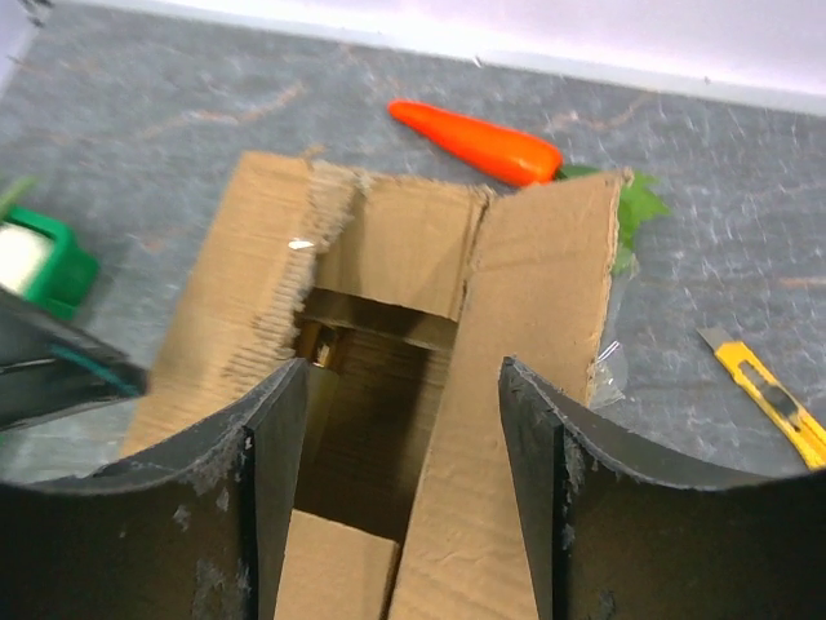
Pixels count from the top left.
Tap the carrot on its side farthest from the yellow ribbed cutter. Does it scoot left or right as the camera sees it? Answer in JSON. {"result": "right"}
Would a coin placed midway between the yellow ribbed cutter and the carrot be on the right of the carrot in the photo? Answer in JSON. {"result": "yes"}
